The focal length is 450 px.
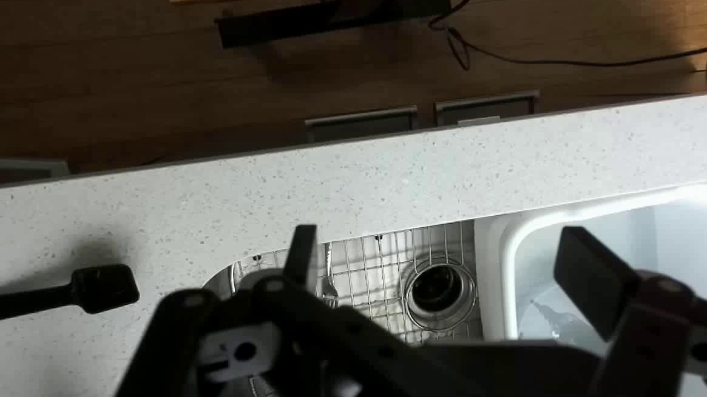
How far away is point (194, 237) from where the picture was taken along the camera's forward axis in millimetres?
436

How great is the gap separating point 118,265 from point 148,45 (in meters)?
1.057

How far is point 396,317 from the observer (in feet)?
2.439

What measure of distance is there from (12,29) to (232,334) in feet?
4.902

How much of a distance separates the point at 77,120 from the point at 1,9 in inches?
13.02

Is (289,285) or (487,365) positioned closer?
(487,365)

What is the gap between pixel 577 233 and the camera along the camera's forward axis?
0.491 feet

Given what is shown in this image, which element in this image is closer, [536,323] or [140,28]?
[536,323]

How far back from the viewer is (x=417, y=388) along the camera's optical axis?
0.073m

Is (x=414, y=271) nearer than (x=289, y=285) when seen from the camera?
No

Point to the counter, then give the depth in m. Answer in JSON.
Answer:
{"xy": [350, 180], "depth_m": 0.451}

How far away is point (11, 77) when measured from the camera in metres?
1.232

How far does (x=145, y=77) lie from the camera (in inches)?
50.50

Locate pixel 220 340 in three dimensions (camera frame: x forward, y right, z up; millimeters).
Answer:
(107, -32, -34)

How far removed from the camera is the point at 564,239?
15.6 cm

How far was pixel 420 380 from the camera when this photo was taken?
0.075 metres

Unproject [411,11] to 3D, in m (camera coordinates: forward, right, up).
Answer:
(1.282, 0.166, 0.539)

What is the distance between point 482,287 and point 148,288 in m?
0.499
